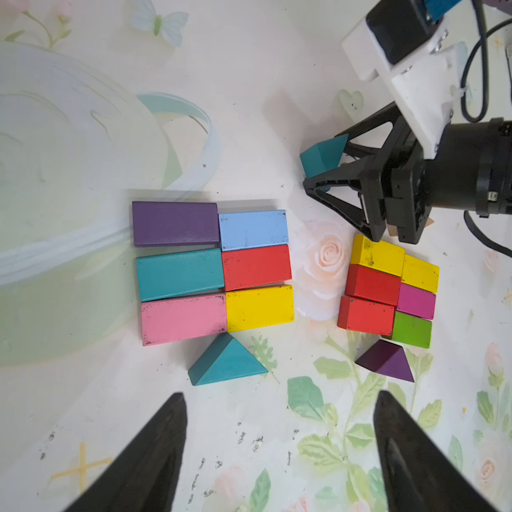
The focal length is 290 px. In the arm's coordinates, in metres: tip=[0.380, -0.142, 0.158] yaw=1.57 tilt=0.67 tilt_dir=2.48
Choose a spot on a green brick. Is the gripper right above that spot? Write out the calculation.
Green brick: pixel (410, 329)
Spot straight below the gripper: (206, 326)
Offset right in the picture ≈ 0.221 m
Offset up in the picture ≈ -0.025 m
Picture right, in the arm's axes = (cos(yaw), sin(yaw)) = (cos(1.57), sin(1.57)) = (0.001, 1.000)
Picture up, in the arm's axes = (-sin(yaw), cos(yaw)) = (-1.000, 0.001)
Move = offset right × picture right + offset up × picture up = 0.221 × (0.001, 1.000) + (-0.025) × (-1.000, 0.001) = (0.025, 0.221) m
Target = tip + move = (0.380, -0.142) + (0.025, 0.221) = (0.405, 0.079) m
Distance to move = √(0.025² + 0.221²) = 0.222 m
Lined up (within 0.02 m)? 0.222 ≥ 0.02, so no
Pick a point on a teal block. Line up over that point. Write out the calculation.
Teal block: pixel (225, 361)
Spot straight below the gripper: (206, 326)
Offset right in the picture ≈ 0.012 m
Offset up in the picture ≈ -0.023 m
Picture right, in the arm's axes = (cos(yaw), sin(yaw)) = (cos(1.57), sin(1.57)) = (0.001, 1.000)
Picture up, in the arm's axes = (-sin(yaw), cos(yaw)) = (-1.000, 0.001)
Move = offset right × picture right + offset up × picture up = 0.012 × (0.001, 1.000) + (-0.023) × (-1.000, 0.001) = (0.023, 0.012) m
Target = tip + move = (0.380, -0.142) + (0.023, 0.012) = (0.403, -0.130) m
Distance to move = √(0.023² + 0.012²) = 0.026 m
Lined up before moving (within 0.02 m)? 0.026 ≥ 0.02, so no
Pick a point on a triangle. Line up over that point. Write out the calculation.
Triangle: pixel (382, 359)
Spot straight below the gripper: (206, 326)
Offset right in the picture ≈ 0.171 m
Offset up in the picture ≈ -0.046 m
Picture right, in the arm's axes = (cos(yaw), sin(yaw)) = (cos(1.57), sin(1.57)) = (0.001, 1.000)
Picture up, in the arm's axes = (-sin(yaw), cos(yaw)) = (-1.000, 0.001)
Move = offset right × picture right + offset up × picture up = 0.171 × (0.001, 1.000) + (-0.046) × (-1.000, 0.001) = (0.046, 0.171) m
Target = tip + move = (0.380, -0.142) + (0.046, 0.171) = (0.426, 0.029) m
Distance to move = √(0.046² + 0.171²) = 0.177 m
Lined up before moving (within 0.02 m)? 0.177 ≥ 0.02, so no
